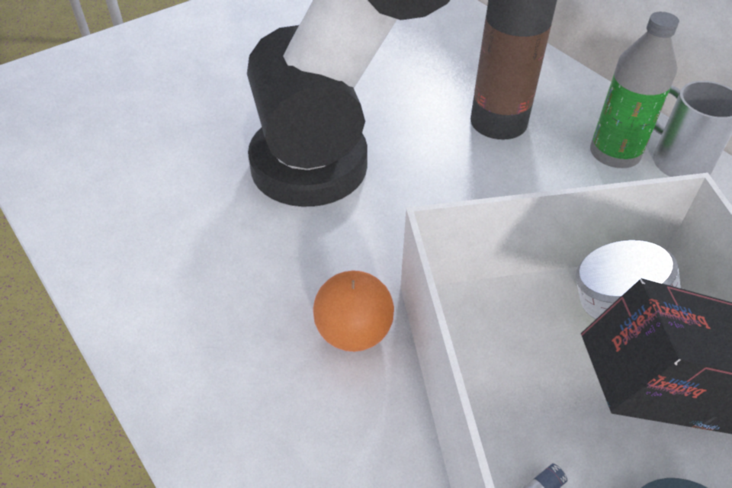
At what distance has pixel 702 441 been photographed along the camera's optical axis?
608mm

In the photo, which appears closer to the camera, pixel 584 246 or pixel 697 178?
pixel 697 178

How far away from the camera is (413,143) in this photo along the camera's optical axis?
0.875 meters

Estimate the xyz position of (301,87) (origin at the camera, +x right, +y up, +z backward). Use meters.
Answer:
(-0.065, 0.157, -0.687)

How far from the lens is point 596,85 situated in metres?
0.959

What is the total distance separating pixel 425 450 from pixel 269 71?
1.360ft

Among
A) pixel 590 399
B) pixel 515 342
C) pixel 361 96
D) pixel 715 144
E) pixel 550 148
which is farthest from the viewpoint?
pixel 361 96

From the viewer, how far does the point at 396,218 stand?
788 millimetres

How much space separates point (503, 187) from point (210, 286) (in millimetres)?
364

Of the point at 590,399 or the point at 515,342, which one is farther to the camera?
the point at 515,342

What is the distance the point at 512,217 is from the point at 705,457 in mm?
270

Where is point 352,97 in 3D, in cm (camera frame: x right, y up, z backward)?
(-1.4, 15.1, -70.9)

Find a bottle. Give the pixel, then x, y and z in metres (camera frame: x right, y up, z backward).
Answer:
[637,94], at (0.304, 0.167, -0.767)

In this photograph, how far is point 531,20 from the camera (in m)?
0.753

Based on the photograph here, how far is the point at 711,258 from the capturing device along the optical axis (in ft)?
2.188

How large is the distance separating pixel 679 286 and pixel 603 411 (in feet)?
0.438

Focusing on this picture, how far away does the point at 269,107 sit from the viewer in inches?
27.70

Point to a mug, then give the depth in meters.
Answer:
[694,130], 0.780 meters

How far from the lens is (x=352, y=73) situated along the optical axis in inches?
28.02
